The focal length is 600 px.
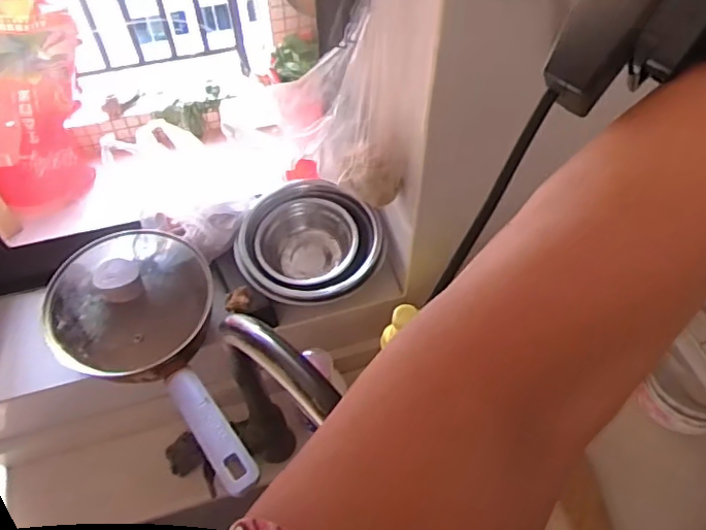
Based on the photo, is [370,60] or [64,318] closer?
[370,60]

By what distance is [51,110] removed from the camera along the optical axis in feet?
6.669

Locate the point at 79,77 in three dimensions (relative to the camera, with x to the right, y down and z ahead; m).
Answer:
(-0.953, -0.653, 2.090)

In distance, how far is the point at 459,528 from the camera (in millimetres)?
172

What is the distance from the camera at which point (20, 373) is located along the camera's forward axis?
0.710 m

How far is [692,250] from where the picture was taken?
0.172 metres

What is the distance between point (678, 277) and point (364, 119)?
42.8cm

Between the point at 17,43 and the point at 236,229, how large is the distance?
5.617 feet

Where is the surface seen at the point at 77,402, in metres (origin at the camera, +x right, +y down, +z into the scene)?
(-0.350, 0.175, 0.762)

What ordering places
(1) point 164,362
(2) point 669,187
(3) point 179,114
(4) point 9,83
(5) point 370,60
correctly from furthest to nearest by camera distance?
(3) point 179,114 → (4) point 9,83 → (1) point 164,362 → (5) point 370,60 → (2) point 669,187

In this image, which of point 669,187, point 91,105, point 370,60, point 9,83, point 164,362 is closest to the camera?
point 669,187

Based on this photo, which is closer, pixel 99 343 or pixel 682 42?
pixel 682 42

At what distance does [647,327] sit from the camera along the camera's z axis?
18.0cm

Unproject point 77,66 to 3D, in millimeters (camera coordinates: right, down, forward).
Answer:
(-943, -680, 2053)

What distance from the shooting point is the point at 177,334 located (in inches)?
26.00

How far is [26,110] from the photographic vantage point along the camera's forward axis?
1.953 meters

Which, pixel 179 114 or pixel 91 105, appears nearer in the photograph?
pixel 91 105

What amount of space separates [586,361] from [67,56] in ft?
7.292

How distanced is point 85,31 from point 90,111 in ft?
0.877

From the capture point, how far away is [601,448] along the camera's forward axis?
0.822 meters

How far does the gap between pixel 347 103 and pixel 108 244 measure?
1.222 feet

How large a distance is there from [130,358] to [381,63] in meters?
0.405

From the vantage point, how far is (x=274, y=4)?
6.829ft
